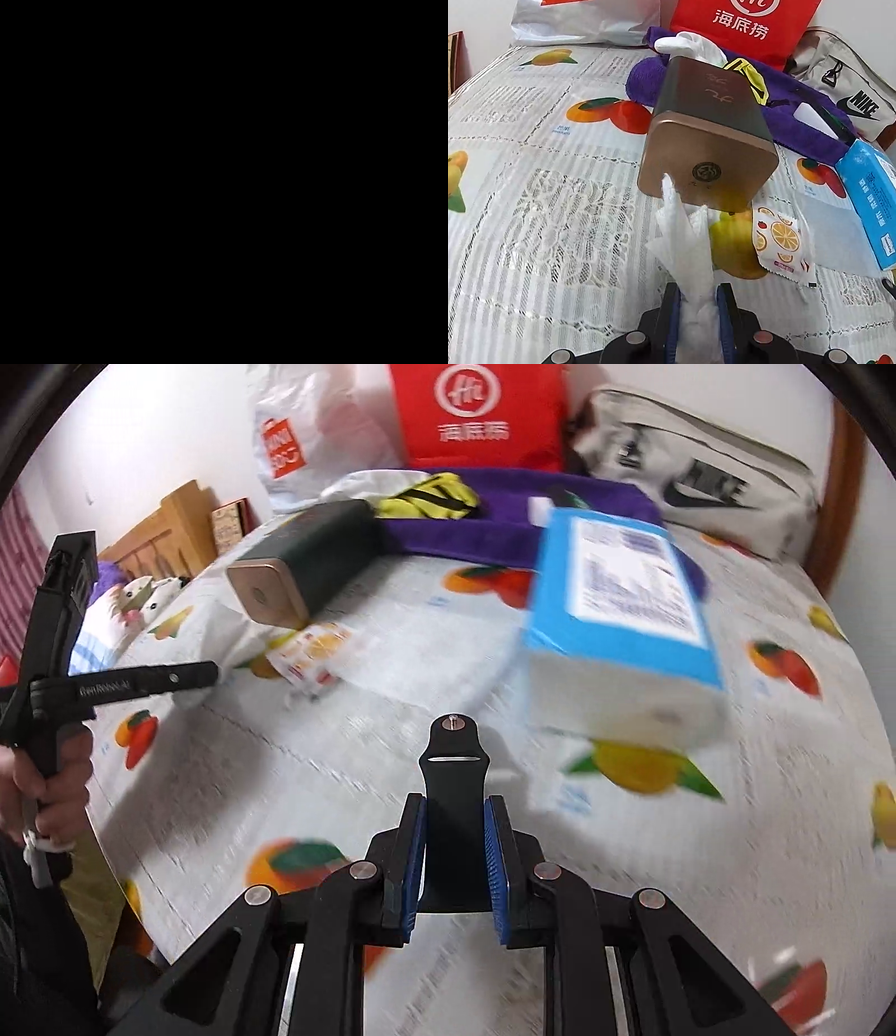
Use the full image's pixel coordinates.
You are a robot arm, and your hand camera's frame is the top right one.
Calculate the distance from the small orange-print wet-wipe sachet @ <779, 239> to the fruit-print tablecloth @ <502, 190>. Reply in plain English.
That's roughly 0.206 m.
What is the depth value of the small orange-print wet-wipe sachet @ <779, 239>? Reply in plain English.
The depth is 0.172 m.
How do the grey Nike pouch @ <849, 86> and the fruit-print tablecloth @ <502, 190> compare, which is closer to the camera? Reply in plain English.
The fruit-print tablecloth, it seems.
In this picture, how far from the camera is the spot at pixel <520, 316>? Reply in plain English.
The spot at pixel <520, 316> sits about 0.095 m away.
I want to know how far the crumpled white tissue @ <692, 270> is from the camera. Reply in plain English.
Looks like 0.109 m.
